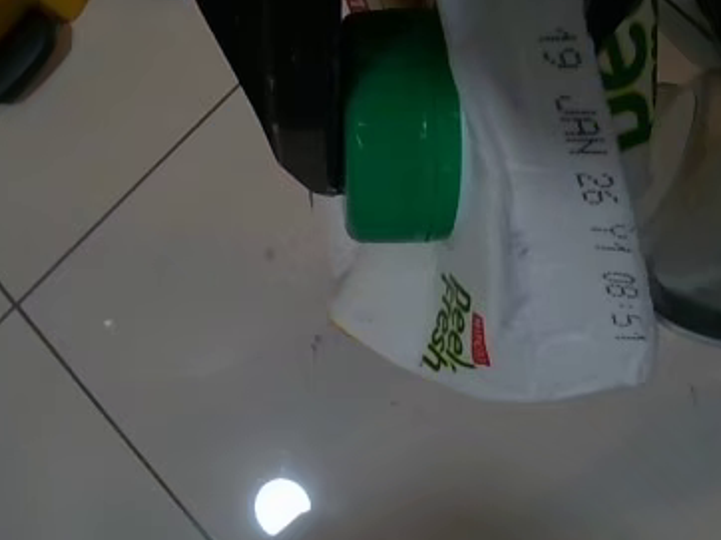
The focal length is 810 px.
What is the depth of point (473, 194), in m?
0.09
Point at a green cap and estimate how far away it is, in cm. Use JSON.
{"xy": [403, 134], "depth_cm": 8.2}
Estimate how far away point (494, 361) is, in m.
0.10
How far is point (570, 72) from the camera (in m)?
0.07
